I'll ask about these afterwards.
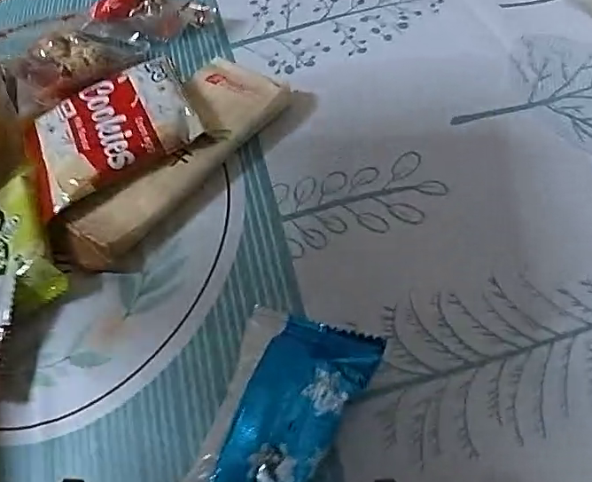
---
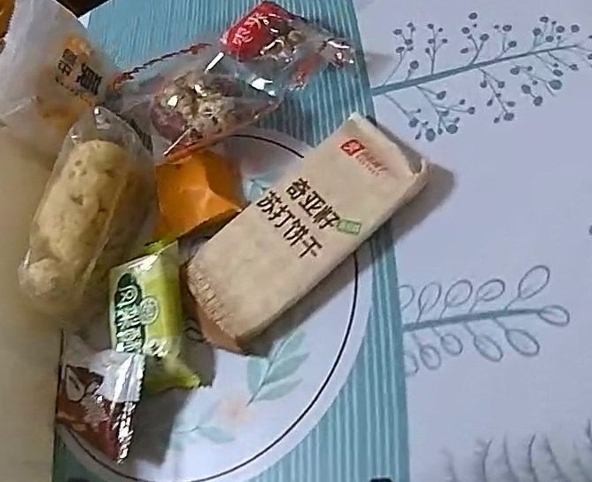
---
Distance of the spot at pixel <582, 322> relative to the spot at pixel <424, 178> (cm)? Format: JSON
{"result_cm": 9}
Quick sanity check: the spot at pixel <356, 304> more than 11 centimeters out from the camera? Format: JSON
{"result": true}
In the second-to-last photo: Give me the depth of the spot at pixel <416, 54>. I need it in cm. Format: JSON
{"result_cm": 27}
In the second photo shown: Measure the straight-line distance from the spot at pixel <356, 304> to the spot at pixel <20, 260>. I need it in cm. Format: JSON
{"result_cm": 18}
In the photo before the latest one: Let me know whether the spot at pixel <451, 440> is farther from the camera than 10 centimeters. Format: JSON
{"result": true}
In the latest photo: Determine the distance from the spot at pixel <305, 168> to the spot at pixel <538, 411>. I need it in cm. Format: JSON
{"result_cm": 15}
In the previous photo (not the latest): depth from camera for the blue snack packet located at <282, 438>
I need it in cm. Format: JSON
{"result_cm": 16}
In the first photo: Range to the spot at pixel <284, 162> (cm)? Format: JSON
{"result_cm": 24}
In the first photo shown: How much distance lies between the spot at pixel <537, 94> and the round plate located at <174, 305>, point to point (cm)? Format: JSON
{"result_cm": 20}
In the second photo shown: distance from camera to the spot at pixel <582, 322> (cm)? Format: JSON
{"result_cm": 20}
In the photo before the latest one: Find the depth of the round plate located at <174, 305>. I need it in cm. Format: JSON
{"result_cm": 21}
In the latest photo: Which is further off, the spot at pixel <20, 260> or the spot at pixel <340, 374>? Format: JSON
{"result": "spot at pixel <20, 260>"}
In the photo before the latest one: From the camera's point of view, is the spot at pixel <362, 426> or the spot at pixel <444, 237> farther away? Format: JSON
{"result": "spot at pixel <444, 237>"}
